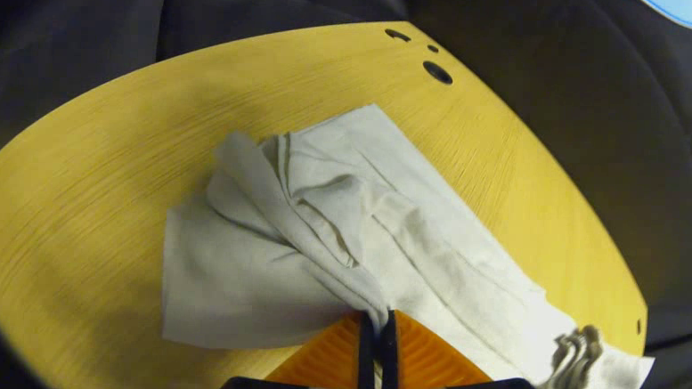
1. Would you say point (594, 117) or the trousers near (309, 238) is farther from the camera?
point (594, 117)
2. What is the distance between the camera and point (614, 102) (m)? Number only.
0.274
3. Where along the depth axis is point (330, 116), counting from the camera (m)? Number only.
0.227
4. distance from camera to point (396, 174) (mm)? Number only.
213
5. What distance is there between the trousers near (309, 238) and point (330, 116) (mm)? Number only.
127
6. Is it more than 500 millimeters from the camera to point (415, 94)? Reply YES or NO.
NO
